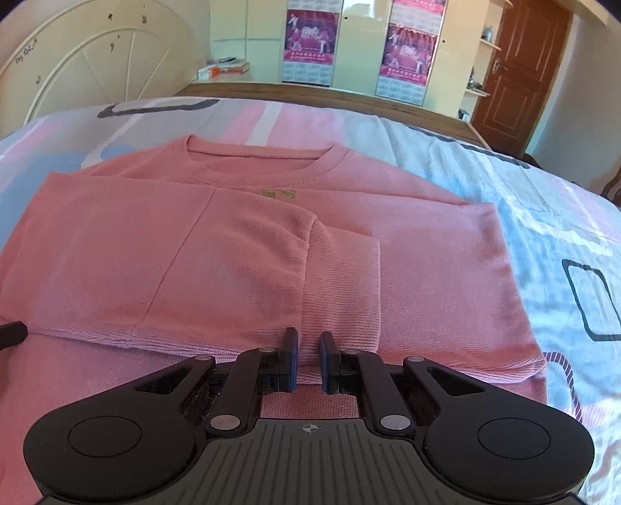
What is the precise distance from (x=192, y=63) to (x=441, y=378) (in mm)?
2196

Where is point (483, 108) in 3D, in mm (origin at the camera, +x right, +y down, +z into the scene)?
(1709, -1592, 2169)

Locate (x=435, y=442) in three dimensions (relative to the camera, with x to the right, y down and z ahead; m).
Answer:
(0.026, 0.036, 0.048)

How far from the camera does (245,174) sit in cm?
25.9

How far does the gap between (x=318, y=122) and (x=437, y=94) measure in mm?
2163

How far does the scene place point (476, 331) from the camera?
6.72 inches

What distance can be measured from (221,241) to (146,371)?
0.104 metres

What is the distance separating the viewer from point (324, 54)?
1.729 m

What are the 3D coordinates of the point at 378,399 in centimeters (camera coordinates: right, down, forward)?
(1.7, 3.3, 6.6)

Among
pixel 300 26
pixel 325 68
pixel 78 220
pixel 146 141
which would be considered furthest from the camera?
pixel 325 68

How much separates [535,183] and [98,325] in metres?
0.554

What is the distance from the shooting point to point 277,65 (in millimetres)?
1819

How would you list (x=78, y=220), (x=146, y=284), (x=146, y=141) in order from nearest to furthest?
(x=146, y=284) → (x=78, y=220) → (x=146, y=141)

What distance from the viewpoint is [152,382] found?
70mm

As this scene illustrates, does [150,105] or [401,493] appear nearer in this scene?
[401,493]

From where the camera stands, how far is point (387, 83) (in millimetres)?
1857

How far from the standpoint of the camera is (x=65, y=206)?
0.210 meters

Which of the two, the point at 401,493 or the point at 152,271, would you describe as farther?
the point at 152,271

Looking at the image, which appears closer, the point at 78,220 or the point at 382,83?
the point at 78,220

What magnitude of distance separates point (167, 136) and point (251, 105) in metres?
0.144

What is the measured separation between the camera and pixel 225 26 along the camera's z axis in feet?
5.070

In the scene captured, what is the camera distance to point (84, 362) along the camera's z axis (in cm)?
12.8

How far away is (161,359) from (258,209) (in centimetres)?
13.5
